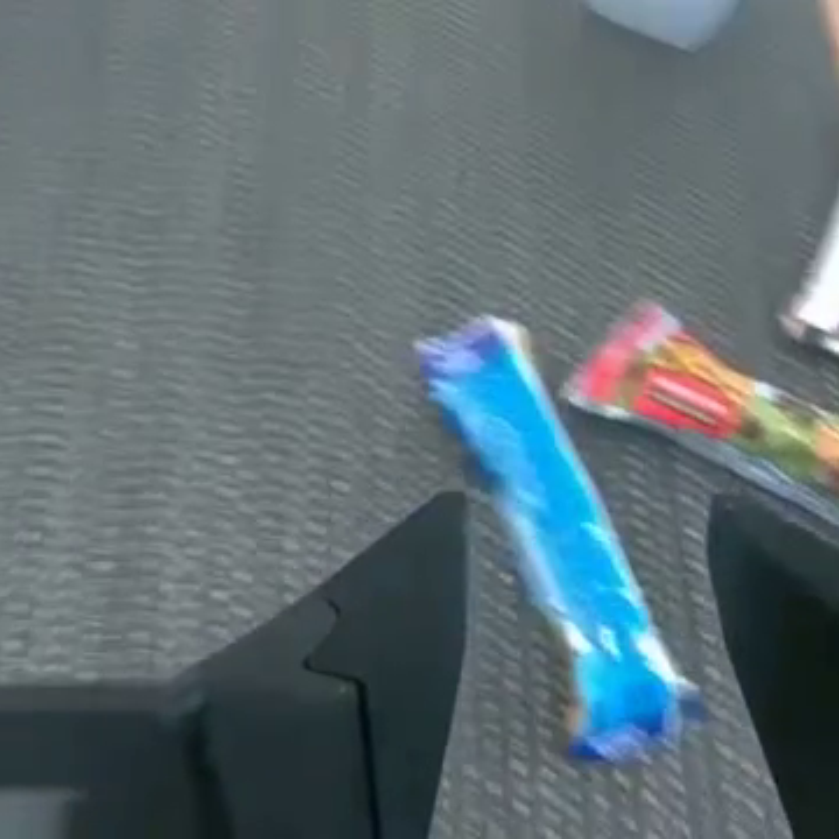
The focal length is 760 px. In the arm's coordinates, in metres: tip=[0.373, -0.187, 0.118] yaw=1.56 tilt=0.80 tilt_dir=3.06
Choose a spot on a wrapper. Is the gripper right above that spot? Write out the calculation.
Wrapper: pixel (635, 695)
Where the gripper would land: (523, 660)
Offset right in the image: about 0.028 m
Offset up in the image: about -0.011 m
Image right, in the arm's axes = (cos(yaw), sin(yaw)) = (cos(1.56), sin(1.56)) = (0.011, 1.000)
Image up, in the arm's axes = (-sin(yaw), cos(yaw)) = (-1.000, 0.011)
Move = offset right * image right + offset up * image up = 0.028 * (0.011, 1.000) + (-0.011) * (-1.000, 0.011) = (0.011, 0.028) m
Goal = tip + move = (0.373, -0.187) + (0.011, 0.028) = (0.384, -0.159) m
Length of the move = sqrt(0.011^2 + 0.028^2) = 0.030 m
Lined up (within 0.02 m)? 0.030 >= 0.02, so no
